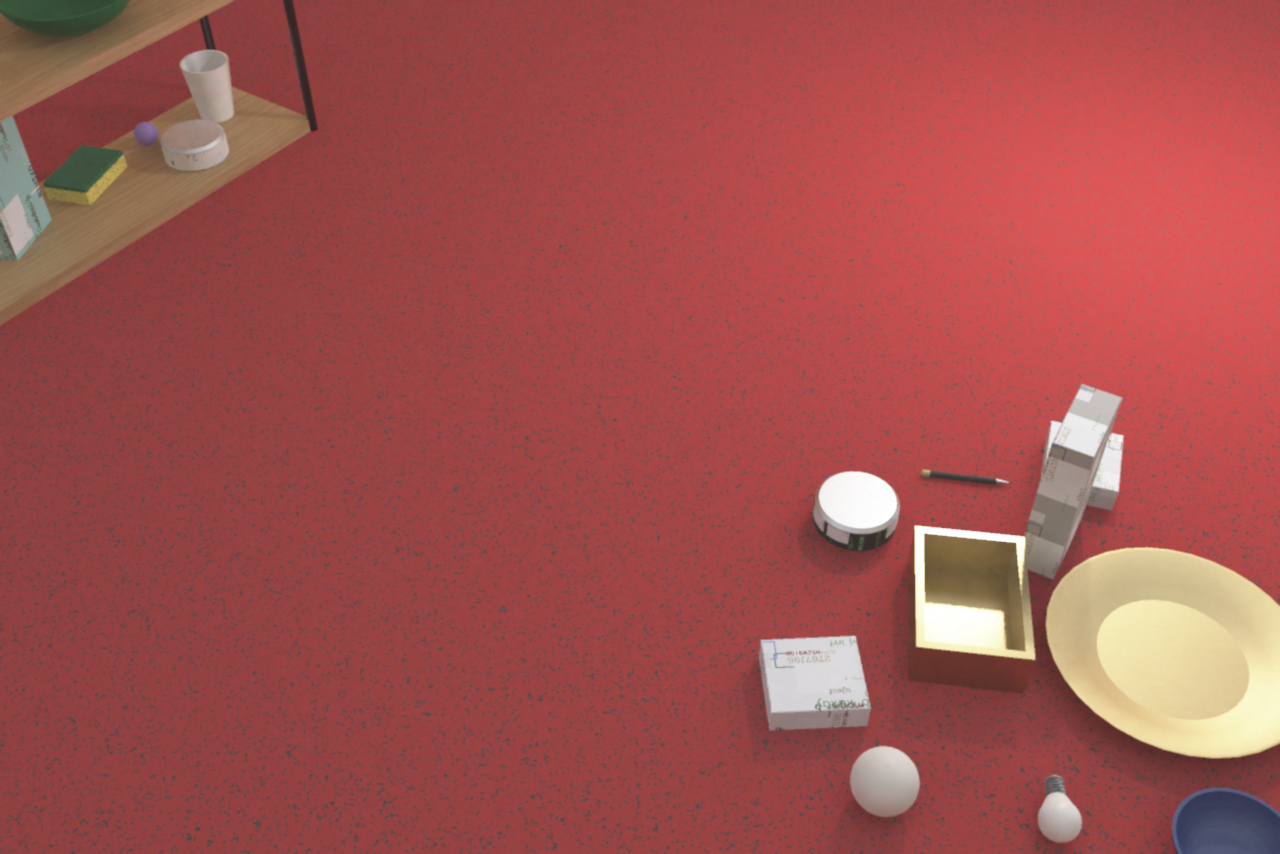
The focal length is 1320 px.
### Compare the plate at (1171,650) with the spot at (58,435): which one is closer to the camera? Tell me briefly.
the plate at (1171,650)

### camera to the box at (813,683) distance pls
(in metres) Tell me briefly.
Maybe 1.17 metres.

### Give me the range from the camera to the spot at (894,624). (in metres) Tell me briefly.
The depth is 1.26 metres.

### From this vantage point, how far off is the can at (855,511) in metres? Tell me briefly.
That's 1.31 metres.

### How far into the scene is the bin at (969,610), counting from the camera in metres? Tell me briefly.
1.26 metres or so.

